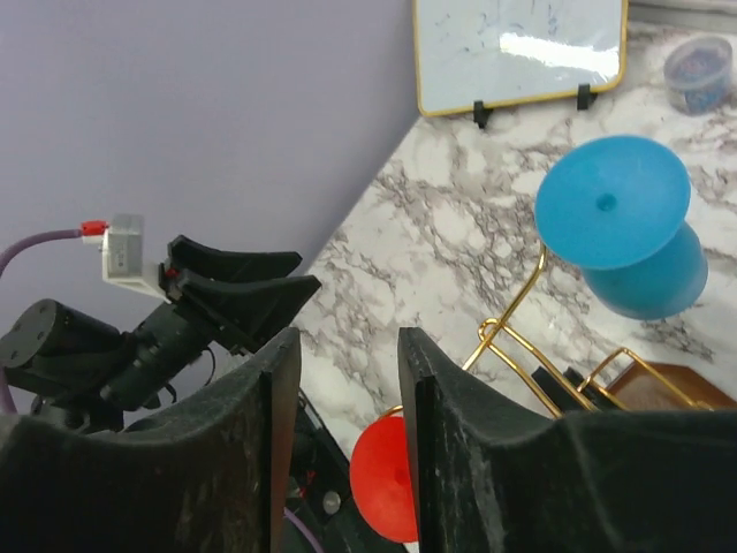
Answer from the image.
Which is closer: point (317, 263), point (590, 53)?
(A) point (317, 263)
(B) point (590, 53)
B
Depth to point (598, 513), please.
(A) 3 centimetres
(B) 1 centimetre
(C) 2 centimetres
A
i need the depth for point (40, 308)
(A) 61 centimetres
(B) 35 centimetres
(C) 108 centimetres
B
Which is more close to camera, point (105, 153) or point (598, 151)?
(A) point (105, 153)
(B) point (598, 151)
B
